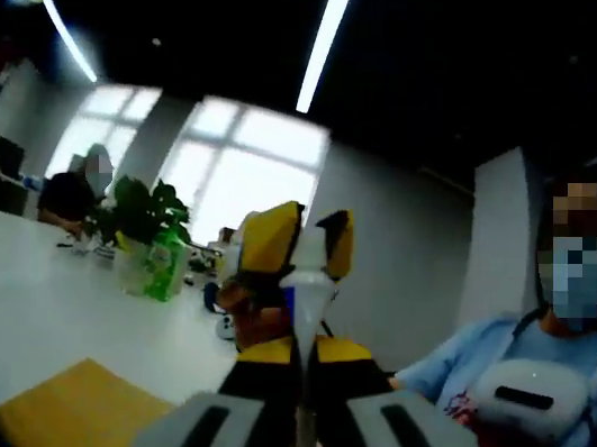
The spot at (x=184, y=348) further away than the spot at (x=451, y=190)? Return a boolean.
false
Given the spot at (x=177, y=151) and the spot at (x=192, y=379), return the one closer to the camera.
spot at (x=192, y=379)
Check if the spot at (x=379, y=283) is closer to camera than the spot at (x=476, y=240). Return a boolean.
false
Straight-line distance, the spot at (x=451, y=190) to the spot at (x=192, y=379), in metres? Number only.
3.58
